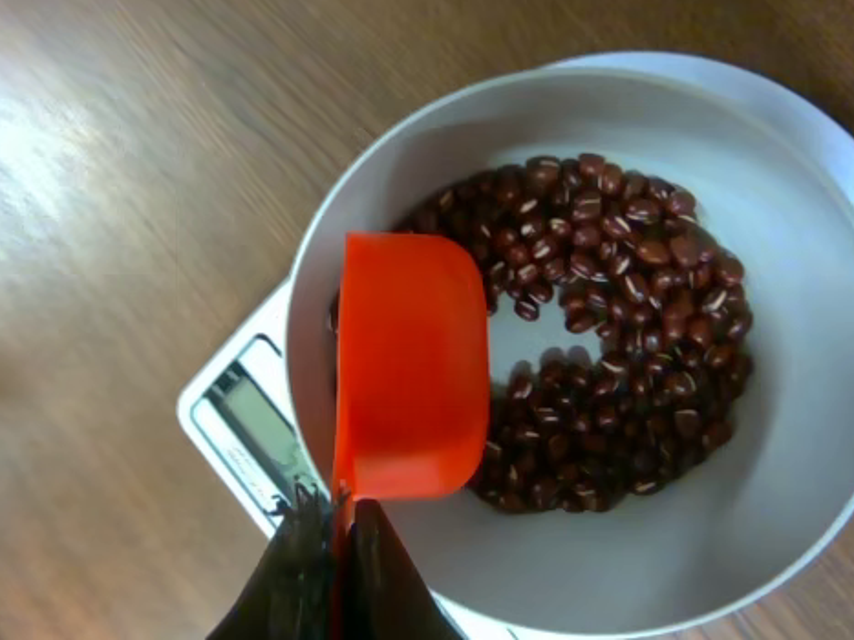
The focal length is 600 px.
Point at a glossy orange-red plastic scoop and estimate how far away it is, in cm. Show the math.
Location: (414, 346)
Edge pixels: (409, 498), (417, 236)
Apparent span = √((417 − 409)² + (498 − 236)²) = 262 px
Actual span ≈ 5.1 cm
Depth = focal length × actual span / apparent span = 600 × 5.1 / 262 = 11.7 cm
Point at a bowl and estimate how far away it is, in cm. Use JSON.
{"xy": [646, 567], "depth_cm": 13.5}
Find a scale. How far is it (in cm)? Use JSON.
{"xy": [234, 414], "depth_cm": 23.1}
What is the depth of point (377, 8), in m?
0.212
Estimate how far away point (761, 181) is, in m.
0.120
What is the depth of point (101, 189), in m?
0.263
